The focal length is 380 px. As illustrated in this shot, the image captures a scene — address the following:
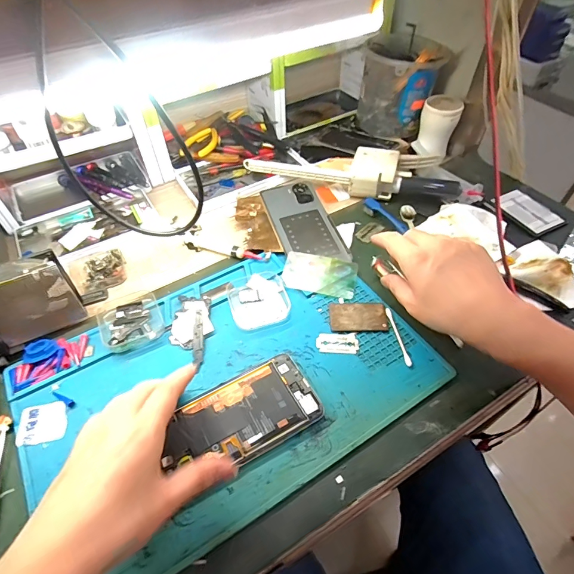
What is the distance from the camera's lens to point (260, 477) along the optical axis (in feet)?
1.01

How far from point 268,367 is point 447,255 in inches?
7.64

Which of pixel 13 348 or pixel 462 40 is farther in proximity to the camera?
pixel 462 40

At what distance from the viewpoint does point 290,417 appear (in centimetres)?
33.4

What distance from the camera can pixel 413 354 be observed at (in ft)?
1.26

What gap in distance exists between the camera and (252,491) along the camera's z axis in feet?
0.99

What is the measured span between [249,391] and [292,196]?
29.4cm

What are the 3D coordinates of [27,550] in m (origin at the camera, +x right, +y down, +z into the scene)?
(-0.143, 0.145, 0.200)

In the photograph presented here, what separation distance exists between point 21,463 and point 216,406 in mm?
172

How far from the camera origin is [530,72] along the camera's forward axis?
3.565 ft

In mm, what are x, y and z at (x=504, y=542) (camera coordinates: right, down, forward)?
(279, 328, 478)

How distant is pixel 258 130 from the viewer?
61.6cm

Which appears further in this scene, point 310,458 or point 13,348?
point 13,348

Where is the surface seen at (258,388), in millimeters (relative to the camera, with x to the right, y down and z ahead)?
(-27, 96, 353)

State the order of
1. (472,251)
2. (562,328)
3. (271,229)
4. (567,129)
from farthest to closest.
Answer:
(567,129) > (271,229) > (472,251) > (562,328)

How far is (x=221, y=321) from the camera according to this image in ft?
1.35

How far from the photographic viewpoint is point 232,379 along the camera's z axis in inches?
14.32

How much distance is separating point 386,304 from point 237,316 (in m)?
0.17

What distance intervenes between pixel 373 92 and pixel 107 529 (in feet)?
2.07

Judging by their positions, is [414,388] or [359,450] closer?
[359,450]

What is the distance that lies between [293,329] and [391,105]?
0.40 meters

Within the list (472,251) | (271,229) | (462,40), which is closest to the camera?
(472,251)

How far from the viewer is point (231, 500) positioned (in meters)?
0.30
